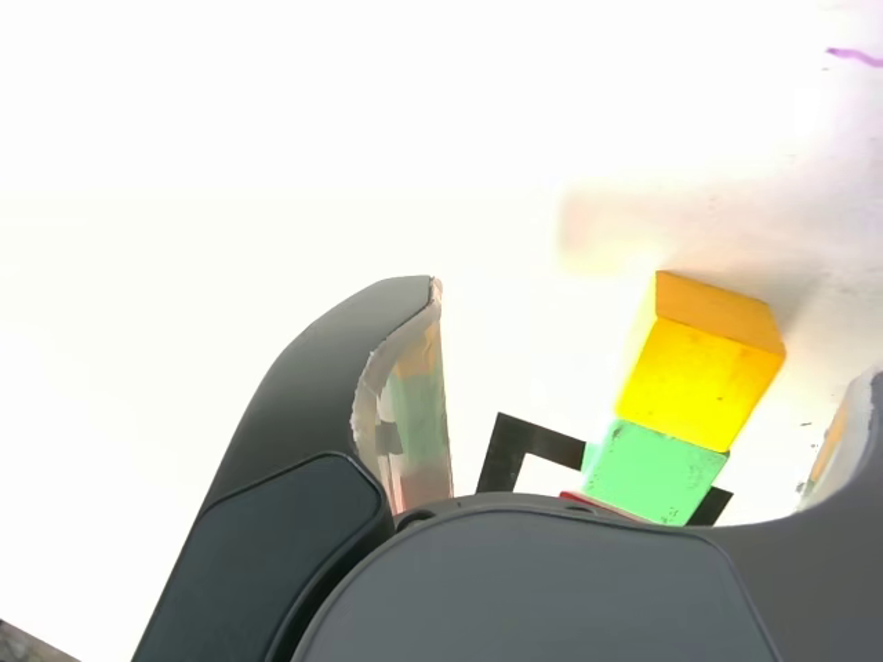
Cropping away the lower part of the picture bit by bit, which of the yellow cube at column 712, row 350 or the green cube at column 651, row 475 is the last to remain?
The yellow cube.
Say the yellow cube at column 712, row 350 is blown leftward. Does it drift toward the middle or the edge of the image?
The middle.
